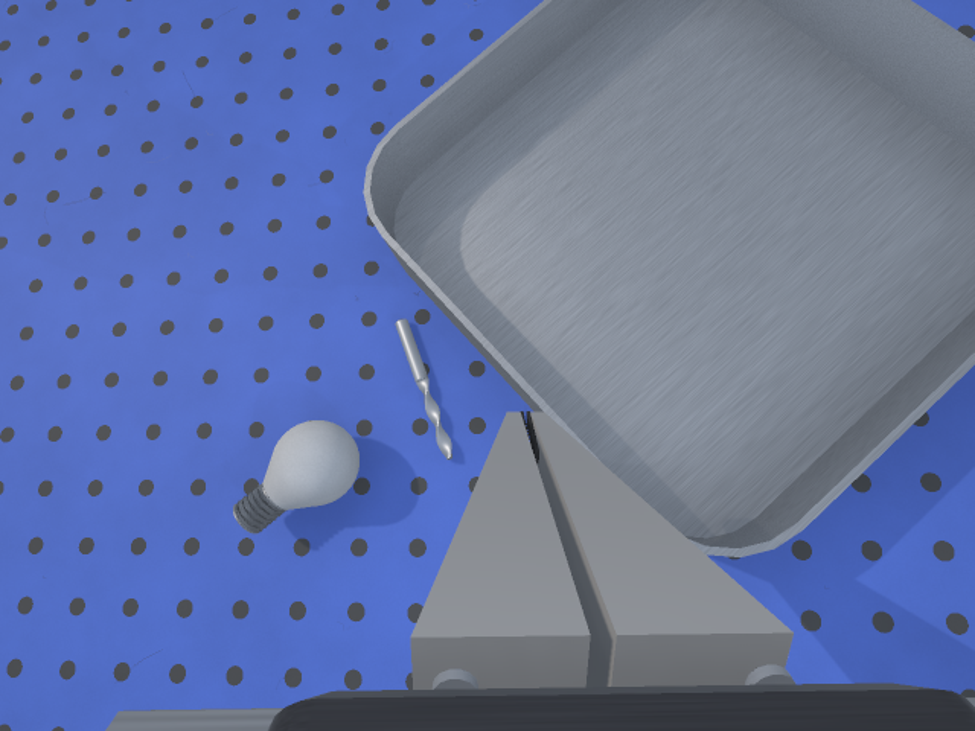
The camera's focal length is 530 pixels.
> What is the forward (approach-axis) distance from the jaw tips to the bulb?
1.8 in
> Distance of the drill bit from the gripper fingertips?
3.9 in
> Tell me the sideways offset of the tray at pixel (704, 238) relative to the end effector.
3.7 in right
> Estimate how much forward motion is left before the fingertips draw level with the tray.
4.4 in
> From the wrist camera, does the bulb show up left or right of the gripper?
left
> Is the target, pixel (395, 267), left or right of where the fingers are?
left
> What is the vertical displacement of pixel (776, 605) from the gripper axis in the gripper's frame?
3.9 in down
